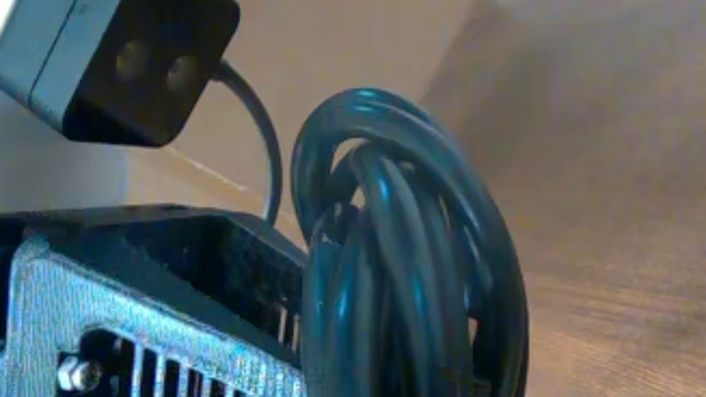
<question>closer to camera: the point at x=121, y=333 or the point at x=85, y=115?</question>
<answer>the point at x=121, y=333</answer>
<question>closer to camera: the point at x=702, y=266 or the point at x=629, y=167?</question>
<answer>the point at x=702, y=266</answer>
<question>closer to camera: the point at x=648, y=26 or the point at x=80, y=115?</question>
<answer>the point at x=80, y=115</answer>
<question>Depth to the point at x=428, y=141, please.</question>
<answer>about 97 mm</answer>
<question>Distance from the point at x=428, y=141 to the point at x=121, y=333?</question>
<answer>about 76 mm</answer>
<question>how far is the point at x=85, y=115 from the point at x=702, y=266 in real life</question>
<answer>about 325 mm</answer>
